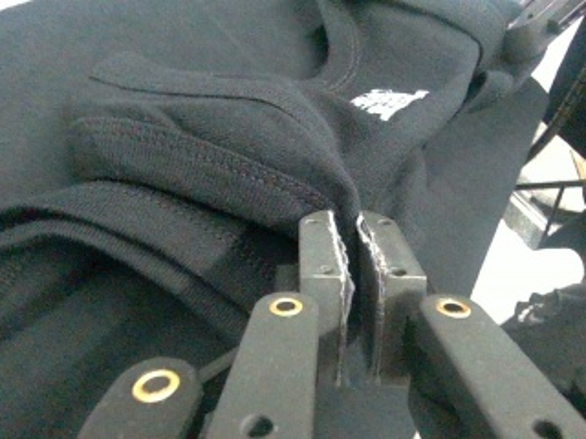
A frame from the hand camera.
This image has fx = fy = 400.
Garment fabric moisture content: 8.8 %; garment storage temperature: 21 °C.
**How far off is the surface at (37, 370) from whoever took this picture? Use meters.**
roughly 0.111 meters

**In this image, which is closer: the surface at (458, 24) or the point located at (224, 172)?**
the point located at (224, 172)

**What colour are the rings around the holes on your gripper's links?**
The rings are gold-coloured.

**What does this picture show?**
It shows my gripper's two fingers at a fold of a dark piece of clothing.

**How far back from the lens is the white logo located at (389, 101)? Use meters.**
roughly 0.164 meters

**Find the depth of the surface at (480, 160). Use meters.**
roughly 0.225 meters

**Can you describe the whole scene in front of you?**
A dark garment with stitched seams and a small white printed mark lies bunched up and folded in front of me. My two gripper fingers reach in from the bottom of the view, with part of the fabric between their tips. Bright, pale areas and some dark items are visible in the background on the right.

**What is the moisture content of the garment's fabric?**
The fabric's moisture content is 8.8 %.

